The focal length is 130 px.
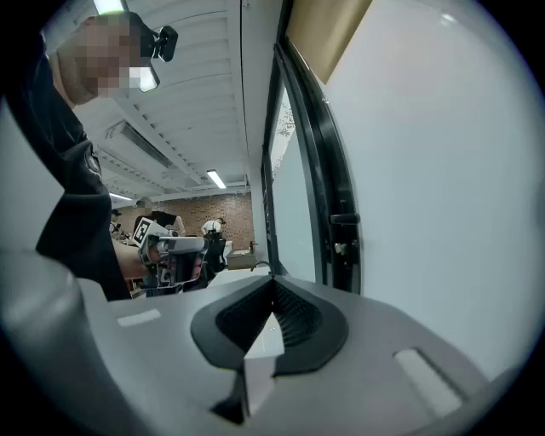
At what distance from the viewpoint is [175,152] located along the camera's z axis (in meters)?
2.16

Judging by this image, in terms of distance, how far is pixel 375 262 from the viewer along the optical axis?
261 mm

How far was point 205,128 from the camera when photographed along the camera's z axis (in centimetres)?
175.4

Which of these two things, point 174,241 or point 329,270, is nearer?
point 174,241

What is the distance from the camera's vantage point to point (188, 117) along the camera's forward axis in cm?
145.6

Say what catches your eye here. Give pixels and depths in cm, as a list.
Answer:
- handle (346, 220): 32.7 cm

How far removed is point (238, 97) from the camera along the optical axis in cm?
118.6

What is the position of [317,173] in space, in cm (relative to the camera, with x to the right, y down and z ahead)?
(15.3, -14.5, 42.2)

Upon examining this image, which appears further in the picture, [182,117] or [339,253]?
[182,117]

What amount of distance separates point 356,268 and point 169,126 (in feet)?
8.98

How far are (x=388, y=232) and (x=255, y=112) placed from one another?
1.97m

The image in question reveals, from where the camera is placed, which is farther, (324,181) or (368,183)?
(324,181)

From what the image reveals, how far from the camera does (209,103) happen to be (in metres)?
1.31

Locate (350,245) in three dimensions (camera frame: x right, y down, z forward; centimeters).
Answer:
(22.0, 8.8, 33.0)

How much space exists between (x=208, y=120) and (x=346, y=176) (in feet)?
7.33

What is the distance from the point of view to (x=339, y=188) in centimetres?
36.3

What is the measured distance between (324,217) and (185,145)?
284.4 centimetres

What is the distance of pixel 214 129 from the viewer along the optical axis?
6.033 feet
